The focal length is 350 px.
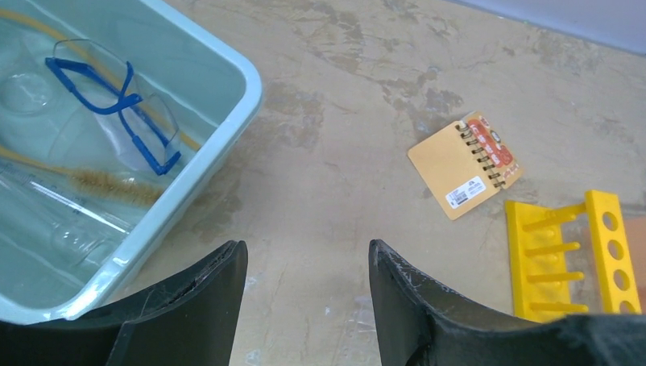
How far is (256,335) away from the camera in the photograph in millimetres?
332

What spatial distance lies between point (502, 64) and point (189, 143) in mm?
483

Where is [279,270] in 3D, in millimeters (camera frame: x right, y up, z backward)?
(-45, -91, -357)

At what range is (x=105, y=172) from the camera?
322 millimetres

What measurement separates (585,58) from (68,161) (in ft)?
2.584

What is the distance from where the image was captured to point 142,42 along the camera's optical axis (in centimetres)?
29.7

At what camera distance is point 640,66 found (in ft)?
2.113

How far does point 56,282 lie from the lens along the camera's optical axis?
0.955 ft

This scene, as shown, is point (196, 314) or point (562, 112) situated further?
point (562, 112)

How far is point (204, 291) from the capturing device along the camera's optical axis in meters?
0.093

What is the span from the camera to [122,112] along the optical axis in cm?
32.2

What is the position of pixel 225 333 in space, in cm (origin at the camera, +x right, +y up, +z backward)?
(-3.2, -5.0, -11.3)

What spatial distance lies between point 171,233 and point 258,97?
0.583 ft

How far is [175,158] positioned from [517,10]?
0.603 m

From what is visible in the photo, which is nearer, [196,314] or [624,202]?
[196,314]

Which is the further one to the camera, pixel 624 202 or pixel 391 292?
pixel 624 202

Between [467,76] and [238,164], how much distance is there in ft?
1.192

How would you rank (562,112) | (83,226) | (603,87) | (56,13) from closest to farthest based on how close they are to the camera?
(83,226) < (56,13) < (562,112) < (603,87)

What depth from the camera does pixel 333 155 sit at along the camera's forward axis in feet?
1.361

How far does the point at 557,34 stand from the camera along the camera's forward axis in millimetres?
607

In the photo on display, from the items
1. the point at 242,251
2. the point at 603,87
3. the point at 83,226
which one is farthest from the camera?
the point at 603,87

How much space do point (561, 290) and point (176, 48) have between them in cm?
50.1

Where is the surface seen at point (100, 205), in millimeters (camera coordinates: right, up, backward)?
(-207, -21, -319)
